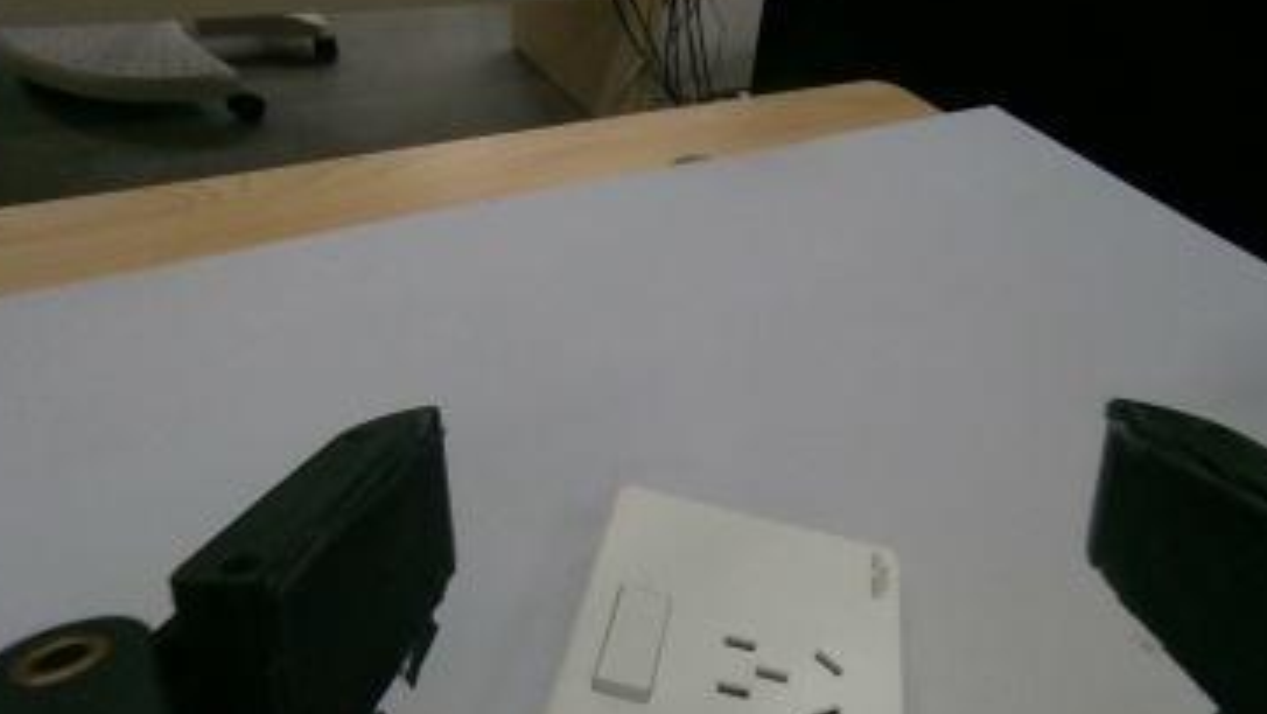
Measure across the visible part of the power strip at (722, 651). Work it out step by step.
Physical size ≈ 8.6 cm
Endpoints: (568, 651), (897, 651)
Size in pixels = 897 - 568 = 329 px
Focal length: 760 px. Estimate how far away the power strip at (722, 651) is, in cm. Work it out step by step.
Depth = focal length * physical size / size in pixels = 760 * 8.6 / 329 = 19.9 cm
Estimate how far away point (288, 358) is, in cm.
27.2
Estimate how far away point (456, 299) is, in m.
0.310
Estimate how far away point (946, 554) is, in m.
0.257
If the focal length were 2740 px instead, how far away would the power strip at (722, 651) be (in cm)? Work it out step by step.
Depth = focal length * physical size / size in pixels = 2740 * 8.6 / 329 = 71.6 cm
